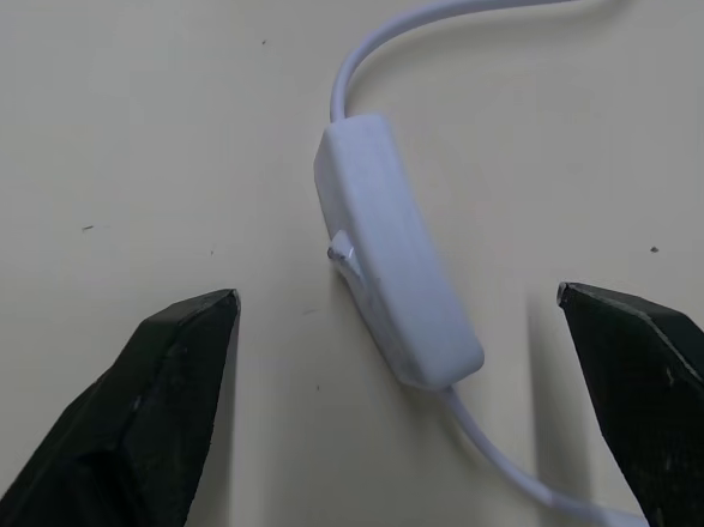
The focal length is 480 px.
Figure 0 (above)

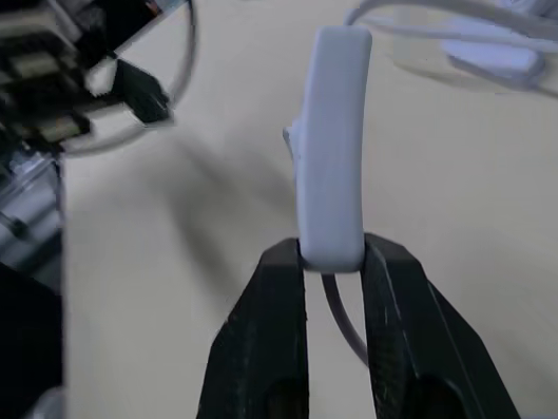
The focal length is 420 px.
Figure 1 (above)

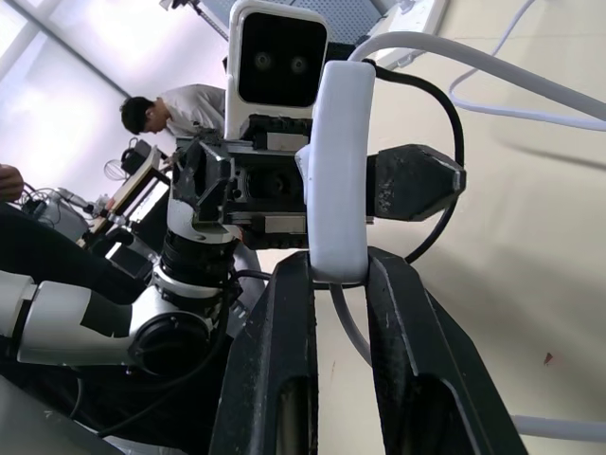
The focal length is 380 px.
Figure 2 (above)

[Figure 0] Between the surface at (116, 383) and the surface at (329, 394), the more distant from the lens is the surface at (329, 394).
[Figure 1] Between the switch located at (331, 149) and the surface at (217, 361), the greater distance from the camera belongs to the switch located at (331, 149).
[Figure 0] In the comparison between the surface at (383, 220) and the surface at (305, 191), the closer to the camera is the surface at (383, 220).
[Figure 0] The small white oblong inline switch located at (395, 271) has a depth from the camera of 88 mm.
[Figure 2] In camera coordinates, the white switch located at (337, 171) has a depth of 87 mm.
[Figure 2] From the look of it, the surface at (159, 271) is 327 mm from the camera.
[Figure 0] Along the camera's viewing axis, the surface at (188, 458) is 74 mm out.
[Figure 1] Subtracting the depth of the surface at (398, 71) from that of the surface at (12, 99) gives -84 mm.
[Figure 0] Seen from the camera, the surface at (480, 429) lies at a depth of 108 mm.
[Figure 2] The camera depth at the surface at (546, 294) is 219 mm.
